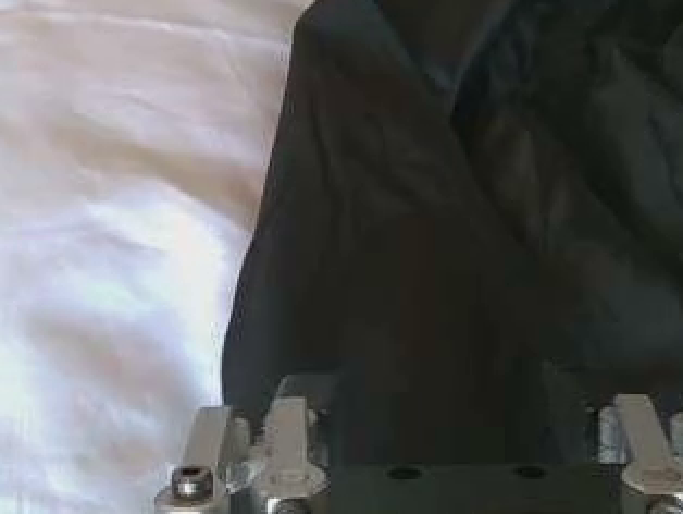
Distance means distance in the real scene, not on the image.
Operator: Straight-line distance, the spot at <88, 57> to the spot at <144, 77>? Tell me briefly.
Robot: About 3.0 centimetres.
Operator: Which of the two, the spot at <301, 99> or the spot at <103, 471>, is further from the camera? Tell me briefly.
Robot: The spot at <301, 99> lies farther out.
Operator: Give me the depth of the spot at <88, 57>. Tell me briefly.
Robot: That's 42.8 centimetres.
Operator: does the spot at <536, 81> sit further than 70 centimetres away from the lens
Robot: No.
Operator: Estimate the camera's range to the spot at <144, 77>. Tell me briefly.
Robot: I'd say 42.7 centimetres.
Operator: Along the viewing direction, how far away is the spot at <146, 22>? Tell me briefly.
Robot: The camera is 46.0 centimetres from the spot at <146, 22>.
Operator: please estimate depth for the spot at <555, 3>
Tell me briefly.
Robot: 44.3 centimetres, roughly.
